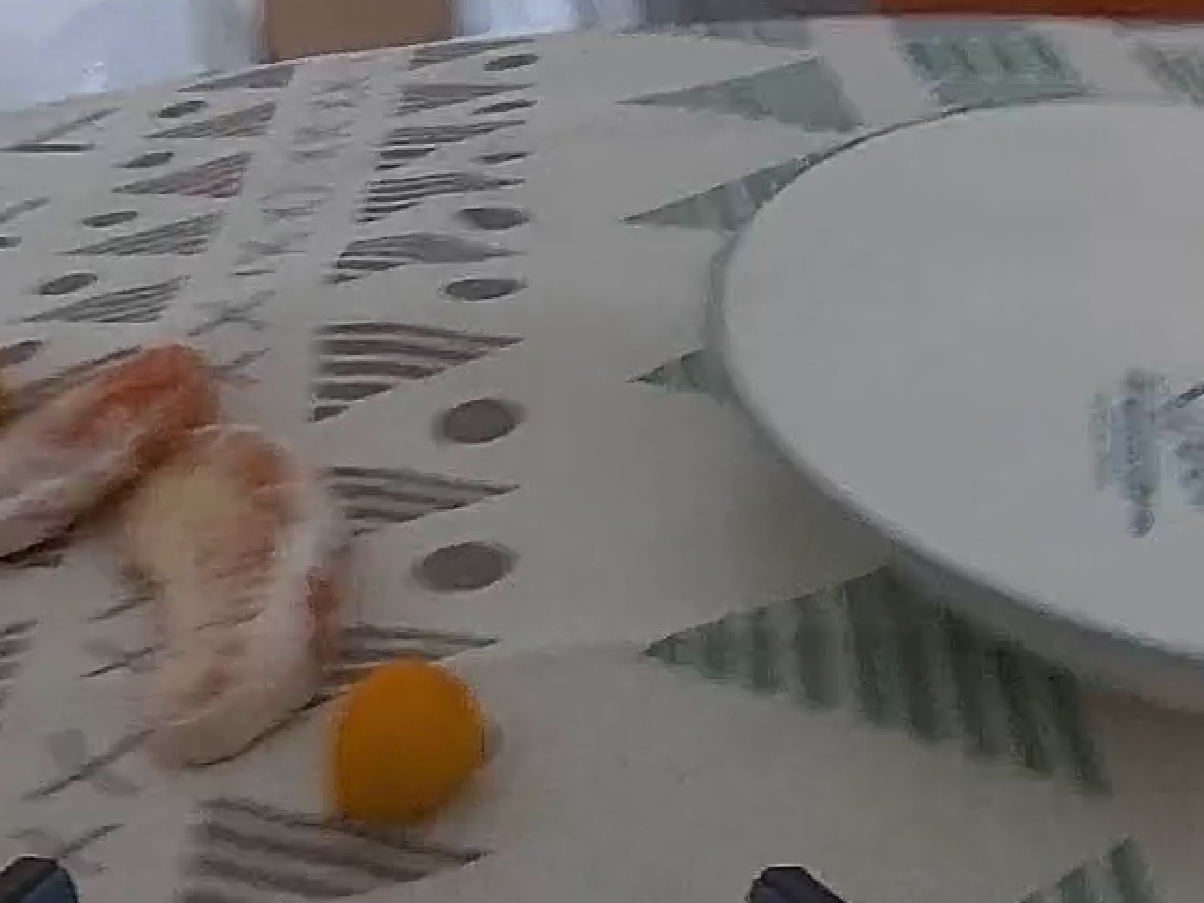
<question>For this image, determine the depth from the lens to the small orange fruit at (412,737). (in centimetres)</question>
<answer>21.5 centimetres</answer>
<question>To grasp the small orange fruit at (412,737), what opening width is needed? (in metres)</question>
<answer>0.024 metres</answer>
